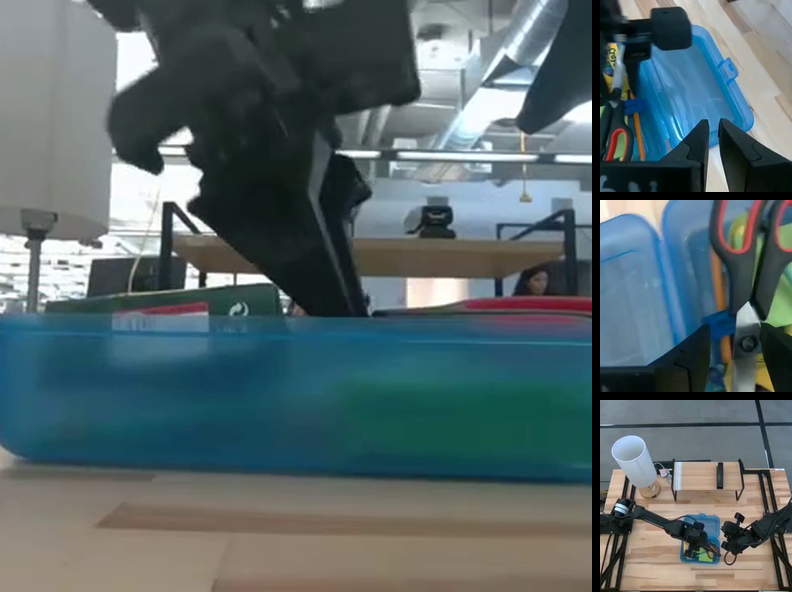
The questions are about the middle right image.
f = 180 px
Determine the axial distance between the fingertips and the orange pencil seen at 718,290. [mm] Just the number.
38
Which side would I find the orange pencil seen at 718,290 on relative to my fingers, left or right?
left
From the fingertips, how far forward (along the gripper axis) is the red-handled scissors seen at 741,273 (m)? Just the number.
0.012
